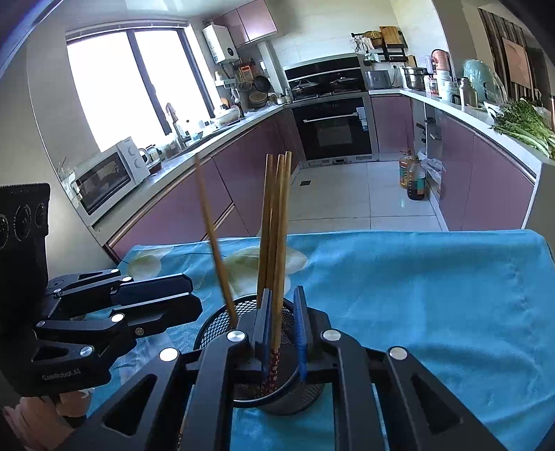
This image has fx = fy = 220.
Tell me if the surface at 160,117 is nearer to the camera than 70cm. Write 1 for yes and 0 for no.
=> 0
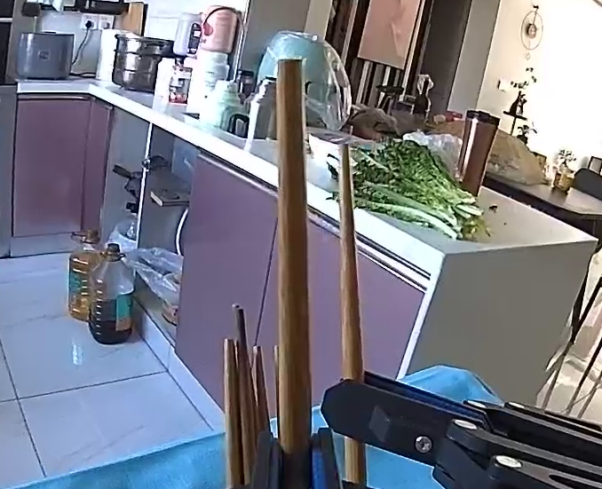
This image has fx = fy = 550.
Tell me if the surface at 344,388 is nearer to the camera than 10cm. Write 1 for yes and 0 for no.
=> 0
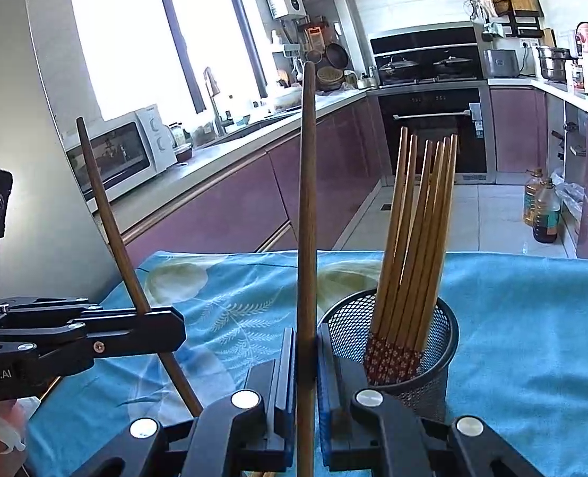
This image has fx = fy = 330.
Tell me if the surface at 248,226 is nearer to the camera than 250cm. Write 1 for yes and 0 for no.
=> 1
